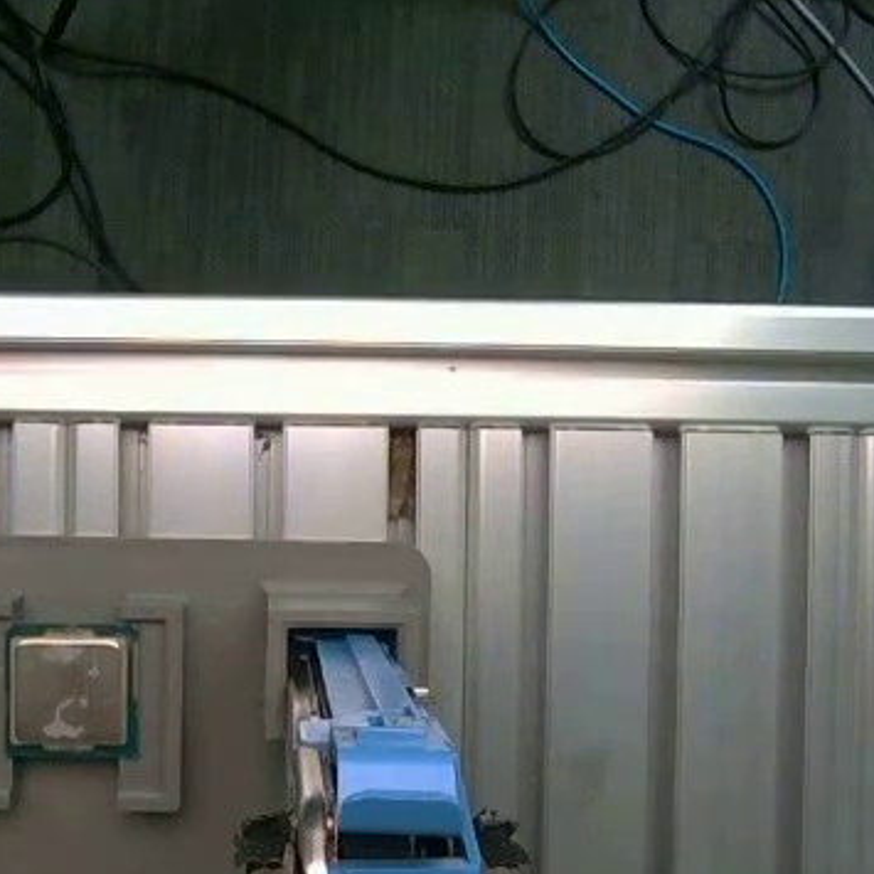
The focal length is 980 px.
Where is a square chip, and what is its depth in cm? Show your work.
Pixel: (70, 673)
Edges: (71, 629), (71, 754)
Size in pixels = 754 − 629 = 125 px
Physical size ≈ 3.5 cm
Distance = focal length × physical size / size in pixels = 980 × 3.5 / 125 = 27.4 cm
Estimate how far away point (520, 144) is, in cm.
112.2
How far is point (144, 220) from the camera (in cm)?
111.3
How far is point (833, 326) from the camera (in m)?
0.291
